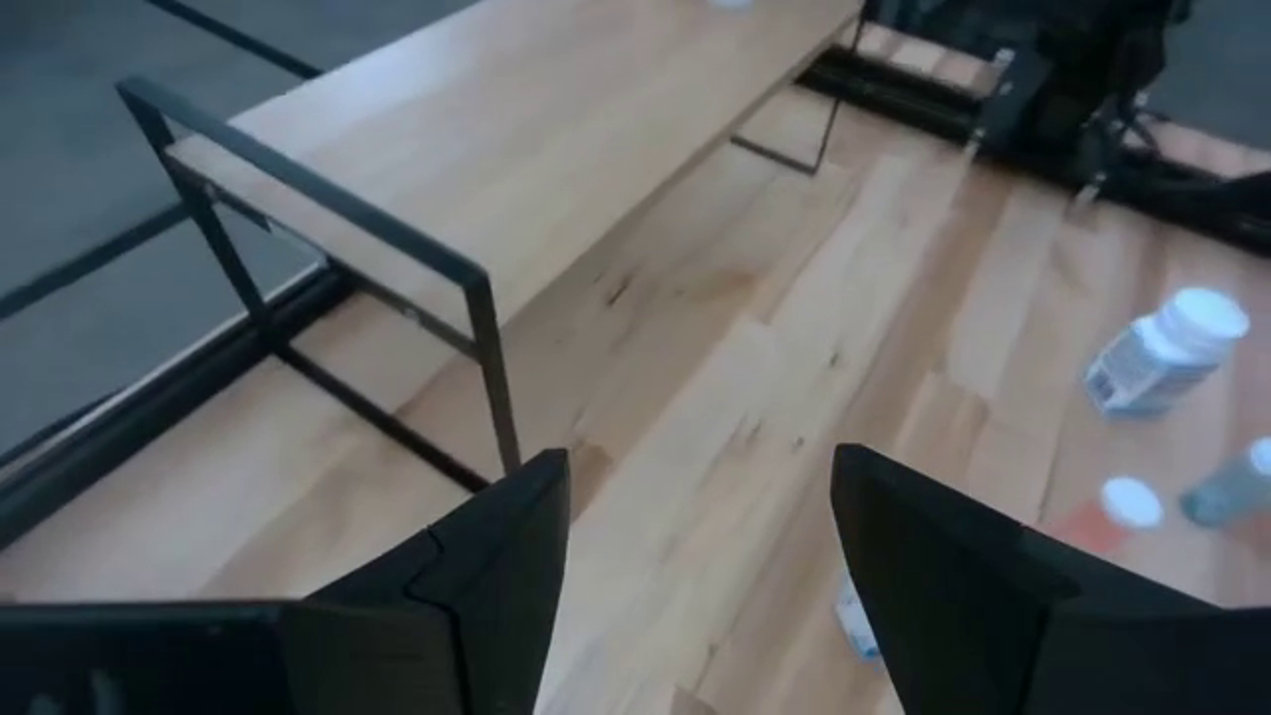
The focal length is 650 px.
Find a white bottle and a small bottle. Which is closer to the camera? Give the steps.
White bottle: pixel (1172, 348), depth ~ 37.9 cm
Small bottle: pixel (1127, 509), depth ~ 31.2 cm
Depths: 31.2 < 37.9
Answer: small bottle
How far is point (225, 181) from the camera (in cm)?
28.4
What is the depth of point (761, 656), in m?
0.317
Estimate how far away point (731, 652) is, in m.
0.317
